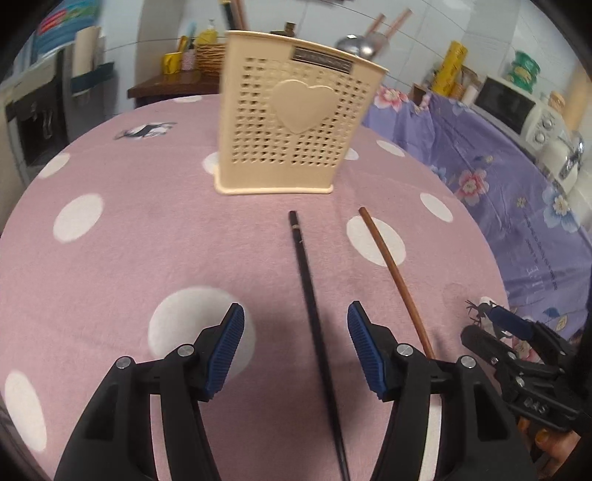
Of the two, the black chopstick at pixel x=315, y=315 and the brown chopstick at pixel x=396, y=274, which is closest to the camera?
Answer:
black chopstick
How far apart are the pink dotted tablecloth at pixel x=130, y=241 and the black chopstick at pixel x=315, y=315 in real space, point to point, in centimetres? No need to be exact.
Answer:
16
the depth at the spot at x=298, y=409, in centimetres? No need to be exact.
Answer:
11
